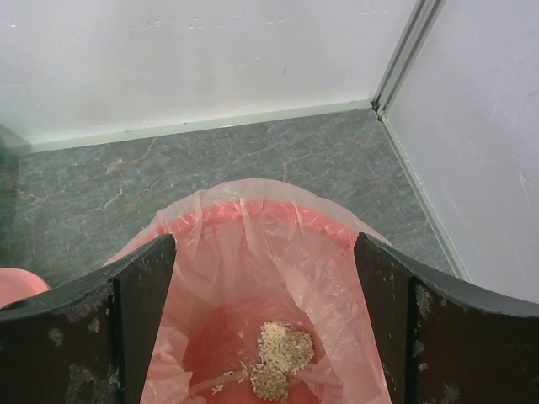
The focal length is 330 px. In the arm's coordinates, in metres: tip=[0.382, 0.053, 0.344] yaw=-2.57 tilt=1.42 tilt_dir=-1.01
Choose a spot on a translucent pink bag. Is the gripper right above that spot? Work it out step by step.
Translucent pink bag: pixel (264, 247)
Where the gripper would land: (255, 343)
Gap right in the picture ≈ 0.006 m
Gap up in the picture ≈ 0.051 m
Picture right, in the arm's axes = (cos(yaw), sin(yaw)) = (cos(-2.57), sin(-2.57)) = (-0.841, -0.541)
Picture up, in the arm's axes = (-sin(yaw), cos(yaw)) = (0.541, -0.841)
Move = gap right × picture right + gap up × picture up = 0.006 × (-0.841, -0.541) + 0.051 × (0.541, -0.841) = (0.023, -0.046) m
New position = tip + move = (0.382, 0.053) + (0.023, -0.046) = (0.405, 0.007) m
Distance to move = √(0.023² + (-0.046)²) = 0.051 m
Lined up (within 0.02 m)? 0.051 ≥ 0.02, so no
